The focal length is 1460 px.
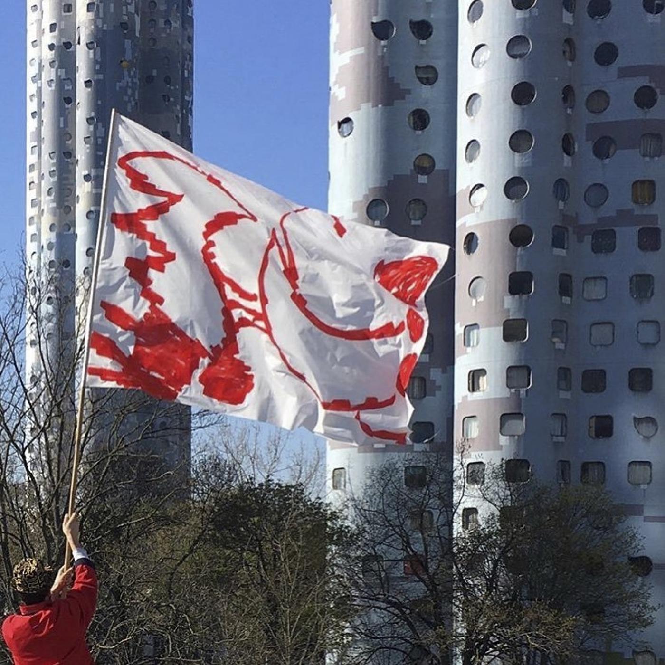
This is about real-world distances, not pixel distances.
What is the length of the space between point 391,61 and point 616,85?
10331mm

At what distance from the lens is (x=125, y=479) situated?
4241 centimetres

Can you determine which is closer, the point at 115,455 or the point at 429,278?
the point at 429,278

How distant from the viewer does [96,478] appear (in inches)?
1452

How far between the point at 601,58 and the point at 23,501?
3540cm

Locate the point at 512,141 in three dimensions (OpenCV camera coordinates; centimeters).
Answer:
(740, -787, 6012)

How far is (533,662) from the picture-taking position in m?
51.6

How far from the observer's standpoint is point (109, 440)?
3544cm

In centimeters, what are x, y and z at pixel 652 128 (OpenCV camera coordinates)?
(1310, -833, 5981)

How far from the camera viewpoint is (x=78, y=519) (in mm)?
8812

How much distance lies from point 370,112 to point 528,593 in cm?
2326

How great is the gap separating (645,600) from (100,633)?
27049mm

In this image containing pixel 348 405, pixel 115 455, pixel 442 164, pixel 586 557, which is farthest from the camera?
pixel 442 164

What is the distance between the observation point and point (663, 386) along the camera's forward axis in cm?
5816

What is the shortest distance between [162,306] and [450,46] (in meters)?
55.9

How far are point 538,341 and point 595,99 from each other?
34.9ft

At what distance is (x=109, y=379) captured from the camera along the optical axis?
10.9 m

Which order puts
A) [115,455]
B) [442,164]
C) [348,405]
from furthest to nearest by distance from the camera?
[442,164], [115,455], [348,405]

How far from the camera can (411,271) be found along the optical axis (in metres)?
11.4

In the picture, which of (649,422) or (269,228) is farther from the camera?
(649,422)

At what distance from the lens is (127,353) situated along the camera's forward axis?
11000 mm

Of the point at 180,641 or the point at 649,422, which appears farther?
the point at 649,422

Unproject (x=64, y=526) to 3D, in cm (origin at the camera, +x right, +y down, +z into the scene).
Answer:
(-154, 111, 839)
